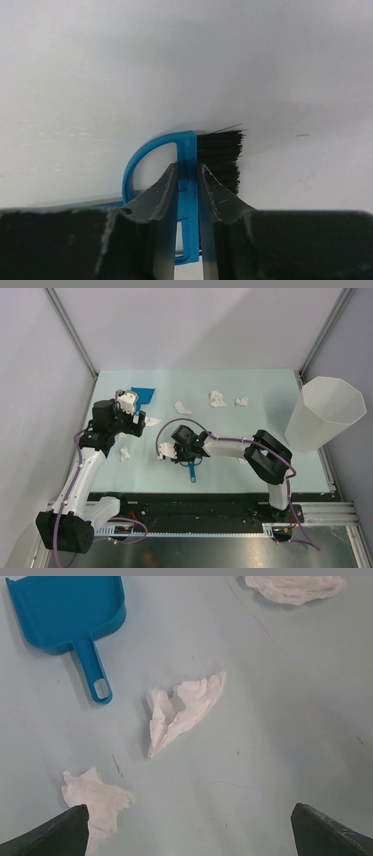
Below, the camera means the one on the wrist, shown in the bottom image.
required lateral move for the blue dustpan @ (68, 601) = Left.
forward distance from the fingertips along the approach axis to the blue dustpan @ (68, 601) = 30.7 centimetres.
